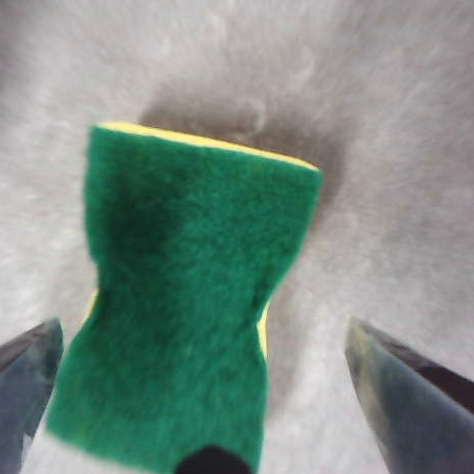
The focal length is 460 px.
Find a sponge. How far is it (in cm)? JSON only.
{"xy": [188, 306], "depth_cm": 13.1}
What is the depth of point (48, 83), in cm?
16.1
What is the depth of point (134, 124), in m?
0.159
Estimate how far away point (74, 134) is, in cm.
16.2
